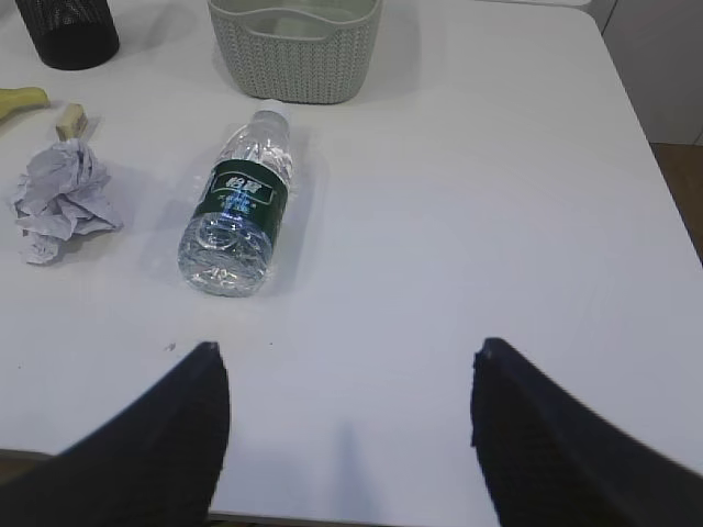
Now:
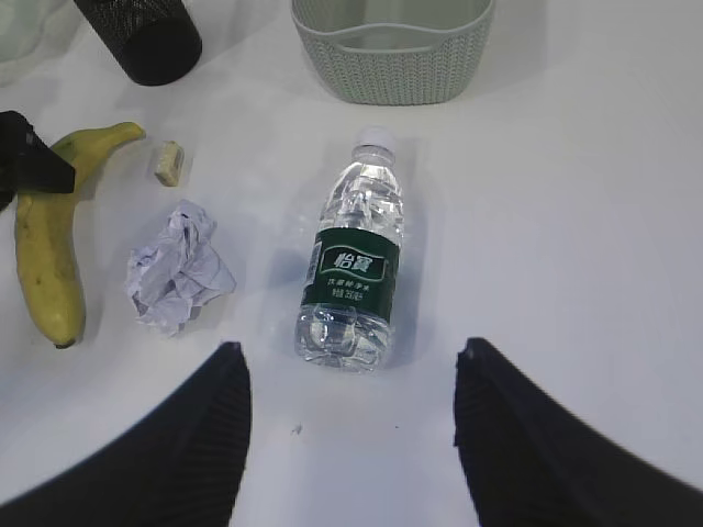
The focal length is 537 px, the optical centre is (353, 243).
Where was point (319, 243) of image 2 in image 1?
[212, 174]
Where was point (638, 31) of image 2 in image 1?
[489, 73]
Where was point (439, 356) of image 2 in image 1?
[317, 287]
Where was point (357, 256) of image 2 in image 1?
[247, 180]
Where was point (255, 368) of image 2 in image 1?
[133, 290]
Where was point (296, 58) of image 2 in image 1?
[206, 63]
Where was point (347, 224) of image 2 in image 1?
[241, 158]
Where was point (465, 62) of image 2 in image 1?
[352, 61]
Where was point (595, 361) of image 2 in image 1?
[452, 292]
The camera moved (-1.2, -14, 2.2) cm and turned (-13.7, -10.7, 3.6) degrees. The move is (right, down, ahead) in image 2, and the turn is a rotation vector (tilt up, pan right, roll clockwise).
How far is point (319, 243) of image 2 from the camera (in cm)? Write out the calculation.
Same point in image 1: (212, 174)
Lens distortion: small
With the camera's turn undone = (212, 174) rotated by (13.7, 10.7, -3.6) degrees = (302, 47)
Disparity in y = 47 - 243 = -196 px
Pixels from centre = 47 - 243 = -196 px
Depth = (focal length · move down - pixels from centre · move ahead) / disparity = (537 · (-14) - (-196) · 2.2) / (-196) = (-7518 - (-431.2)) / (-196) = -7086.8 / (-196) = 36.2 cm
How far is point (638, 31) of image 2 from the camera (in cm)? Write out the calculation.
Same point in image 1: (489, 73)
Lens distortion: small
With the camera's turn undone = (489, 73) rotated by (13.7, 10.7, -3.6) degrees = (610, -117)
Disparity in y = -117 - 31 = -148 px
Pixels from centre = -117 - 243 = -360 px
Depth = (focal length · move down - pixels from centre · move ahead) / disparity = (537 · (-14) - (-360) · 2.2) / (-148) = (-7518 - (-792)) / (-148) = -6726 / (-148) = 45.4 cm
